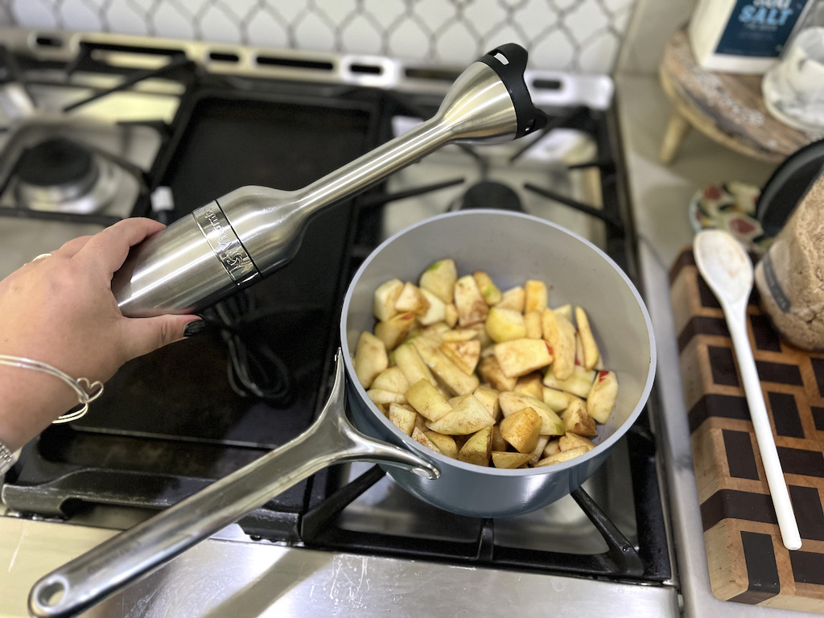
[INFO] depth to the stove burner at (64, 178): 80 cm
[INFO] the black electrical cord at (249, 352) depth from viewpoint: 66 cm
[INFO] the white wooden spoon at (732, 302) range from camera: 68 cm
